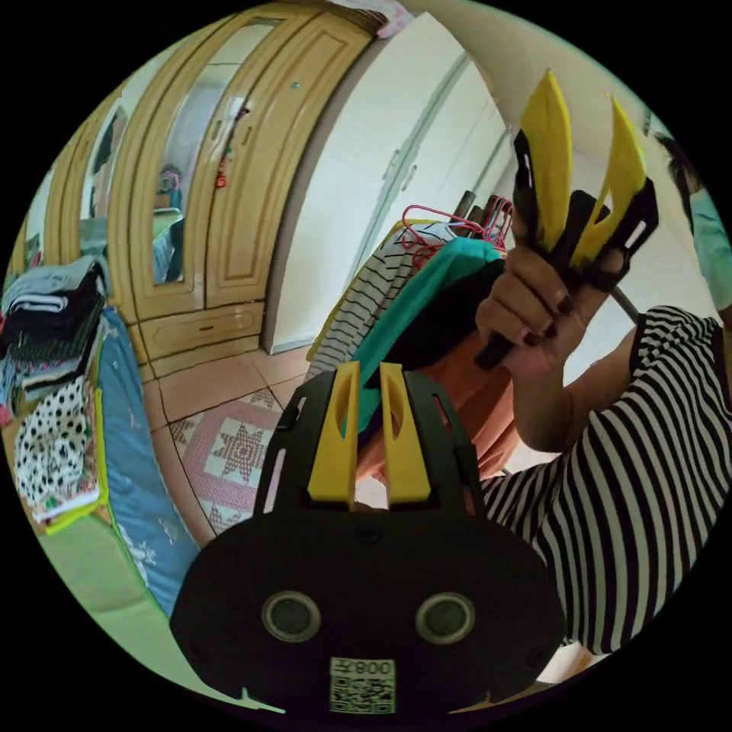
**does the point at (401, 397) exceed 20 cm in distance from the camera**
no

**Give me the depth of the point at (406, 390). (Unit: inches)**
4.0

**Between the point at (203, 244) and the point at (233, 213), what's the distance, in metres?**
0.189

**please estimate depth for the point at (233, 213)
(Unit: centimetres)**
66.8

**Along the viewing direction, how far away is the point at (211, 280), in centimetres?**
81.5

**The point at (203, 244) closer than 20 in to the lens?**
no

